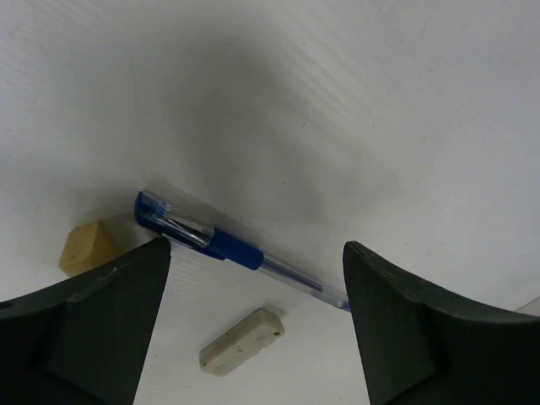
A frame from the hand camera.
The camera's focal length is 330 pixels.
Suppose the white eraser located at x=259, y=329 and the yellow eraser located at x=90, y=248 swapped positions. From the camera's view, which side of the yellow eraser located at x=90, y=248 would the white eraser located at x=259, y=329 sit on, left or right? Left.
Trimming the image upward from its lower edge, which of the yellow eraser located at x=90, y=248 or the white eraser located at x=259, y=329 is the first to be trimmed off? The white eraser.
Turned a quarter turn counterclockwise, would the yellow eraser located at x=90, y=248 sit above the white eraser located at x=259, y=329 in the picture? No.
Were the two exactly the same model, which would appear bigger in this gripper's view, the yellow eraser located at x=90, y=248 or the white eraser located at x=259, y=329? The yellow eraser.
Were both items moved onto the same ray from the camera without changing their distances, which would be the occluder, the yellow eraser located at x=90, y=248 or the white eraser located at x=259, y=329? The yellow eraser.
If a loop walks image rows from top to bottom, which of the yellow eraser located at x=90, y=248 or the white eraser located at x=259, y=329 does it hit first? The yellow eraser.
